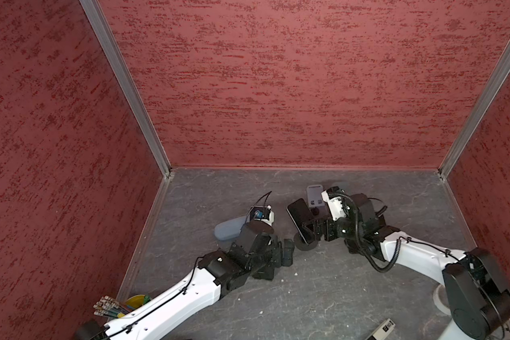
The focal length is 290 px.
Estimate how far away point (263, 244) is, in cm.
61.7
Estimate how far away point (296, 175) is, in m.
1.216
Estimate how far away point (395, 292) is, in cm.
90.5
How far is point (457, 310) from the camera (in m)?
0.498
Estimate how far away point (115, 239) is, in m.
0.920
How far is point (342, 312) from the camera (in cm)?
86.7
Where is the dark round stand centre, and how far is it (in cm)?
(299, 241), 97.8 cm
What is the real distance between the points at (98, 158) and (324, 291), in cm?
77.7
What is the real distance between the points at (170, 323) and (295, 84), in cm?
78.0
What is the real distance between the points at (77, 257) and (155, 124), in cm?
55.3
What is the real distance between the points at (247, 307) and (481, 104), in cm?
103.0
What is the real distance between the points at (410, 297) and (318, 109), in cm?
69.2
